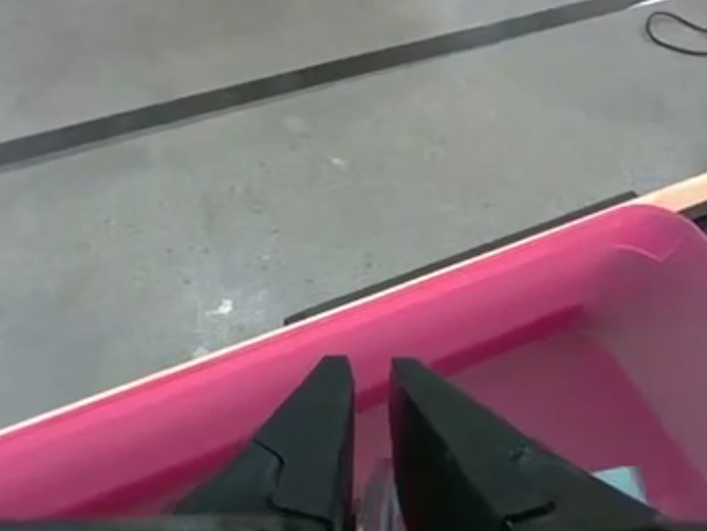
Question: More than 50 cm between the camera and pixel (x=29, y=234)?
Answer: Yep

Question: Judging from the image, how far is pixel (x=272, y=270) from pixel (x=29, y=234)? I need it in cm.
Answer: 50.2 cm

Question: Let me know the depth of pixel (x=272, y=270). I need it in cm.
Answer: 128.0 cm

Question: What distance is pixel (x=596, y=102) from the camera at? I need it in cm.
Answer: 162.8 cm

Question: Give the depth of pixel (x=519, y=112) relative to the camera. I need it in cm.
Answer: 158.7 cm

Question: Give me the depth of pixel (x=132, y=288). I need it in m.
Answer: 1.230 m

